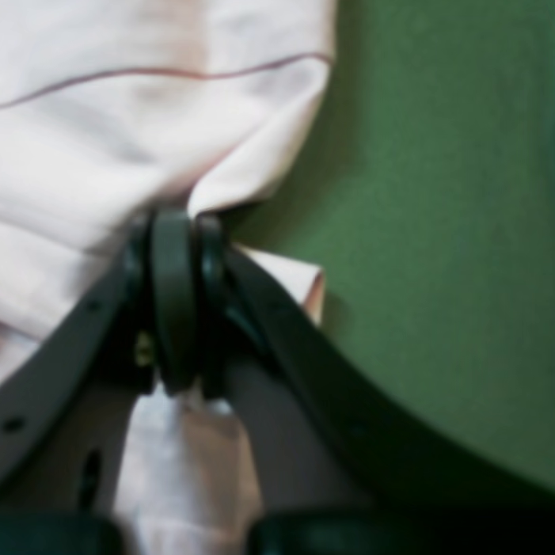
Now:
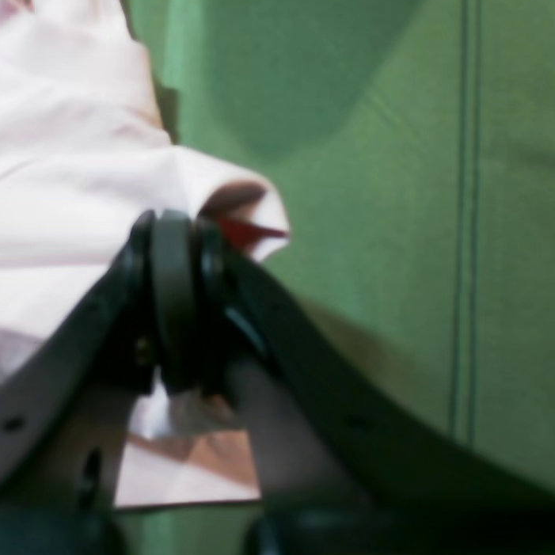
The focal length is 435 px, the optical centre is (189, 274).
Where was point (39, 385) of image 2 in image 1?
on the gripper
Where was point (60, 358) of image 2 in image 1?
on the gripper
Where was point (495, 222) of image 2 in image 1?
out of view
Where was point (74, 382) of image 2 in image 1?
on the gripper
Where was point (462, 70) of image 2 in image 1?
out of view
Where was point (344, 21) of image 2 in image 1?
out of view
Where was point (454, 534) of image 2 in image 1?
on the gripper
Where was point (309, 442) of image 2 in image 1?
on the gripper
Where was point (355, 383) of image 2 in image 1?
on the gripper
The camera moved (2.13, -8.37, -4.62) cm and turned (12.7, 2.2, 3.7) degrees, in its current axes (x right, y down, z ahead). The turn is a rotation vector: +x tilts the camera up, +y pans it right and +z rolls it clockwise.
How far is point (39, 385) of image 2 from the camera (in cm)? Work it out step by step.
In image 1: it moves with the camera, so can't triangulate
Estimated depth ≈ 6.6 cm
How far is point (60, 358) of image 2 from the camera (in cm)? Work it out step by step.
In image 1: it moves with the camera, so can't triangulate
Estimated depth ≈ 7.1 cm
